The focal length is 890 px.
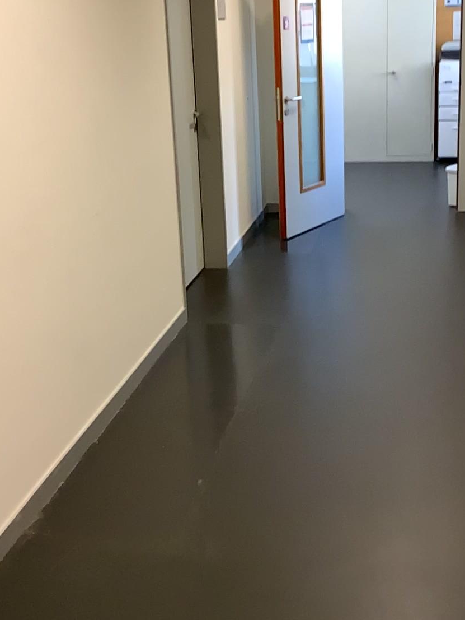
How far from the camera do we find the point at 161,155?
4374mm

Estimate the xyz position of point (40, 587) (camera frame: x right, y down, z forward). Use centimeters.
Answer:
(-55, 80, 268)

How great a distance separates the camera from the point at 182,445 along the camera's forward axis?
3.49 meters

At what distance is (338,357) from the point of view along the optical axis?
4.27 m

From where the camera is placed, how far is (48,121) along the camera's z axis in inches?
121

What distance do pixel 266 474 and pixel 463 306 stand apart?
2.07 metres

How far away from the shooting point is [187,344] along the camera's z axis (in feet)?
14.8

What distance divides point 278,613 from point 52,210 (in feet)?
5.04

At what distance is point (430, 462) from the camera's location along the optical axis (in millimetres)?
3237

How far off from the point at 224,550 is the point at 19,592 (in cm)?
61

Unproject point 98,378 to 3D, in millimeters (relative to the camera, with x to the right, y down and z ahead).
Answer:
(-546, 275, 3715)

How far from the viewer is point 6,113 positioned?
274 centimetres

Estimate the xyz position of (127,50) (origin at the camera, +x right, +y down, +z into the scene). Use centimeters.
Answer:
(-46, -115, 389)

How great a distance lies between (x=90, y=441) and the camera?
11.6ft

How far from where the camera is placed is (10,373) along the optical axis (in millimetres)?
2858
